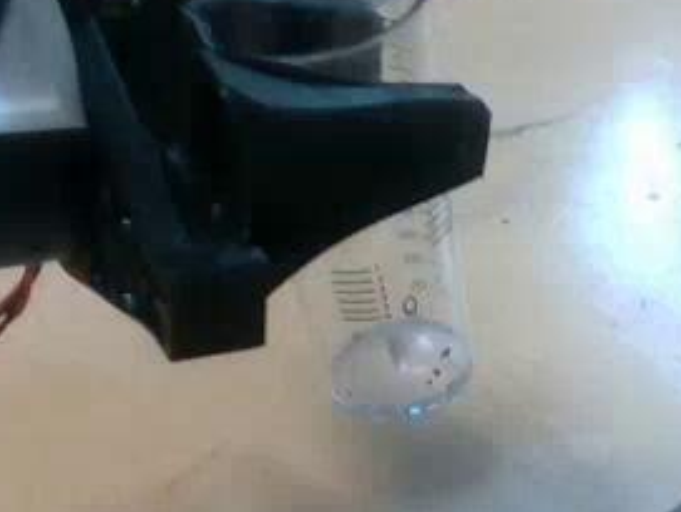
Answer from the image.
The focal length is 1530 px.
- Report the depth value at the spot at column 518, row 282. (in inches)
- 20.8 in
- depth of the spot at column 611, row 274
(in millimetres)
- 523 mm
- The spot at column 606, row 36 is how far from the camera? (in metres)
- 0.661 m
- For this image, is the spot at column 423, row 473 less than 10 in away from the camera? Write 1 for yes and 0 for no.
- 0
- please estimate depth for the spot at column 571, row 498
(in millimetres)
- 439 mm
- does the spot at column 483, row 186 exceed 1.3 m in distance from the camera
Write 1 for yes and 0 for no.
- 0
